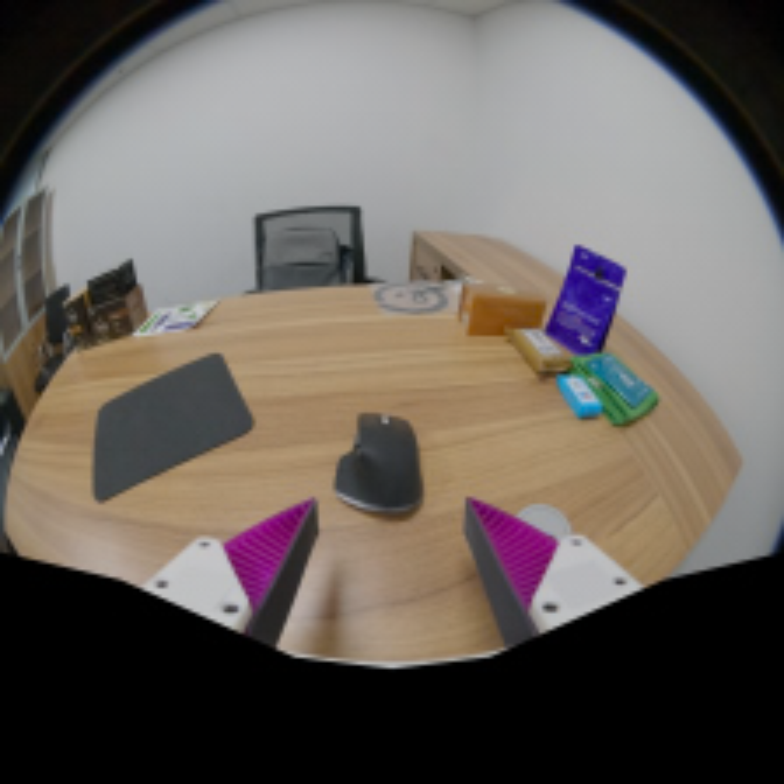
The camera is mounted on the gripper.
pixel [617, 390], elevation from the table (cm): 2.9
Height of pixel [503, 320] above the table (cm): 3.3
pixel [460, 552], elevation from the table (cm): 0.0
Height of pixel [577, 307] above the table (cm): 8.1
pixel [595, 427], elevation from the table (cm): 0.0
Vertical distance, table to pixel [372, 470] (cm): 3.8
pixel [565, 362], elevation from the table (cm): 2.6
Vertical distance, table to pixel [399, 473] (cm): 3.4
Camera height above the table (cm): 25.2
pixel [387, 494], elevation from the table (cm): 2.2
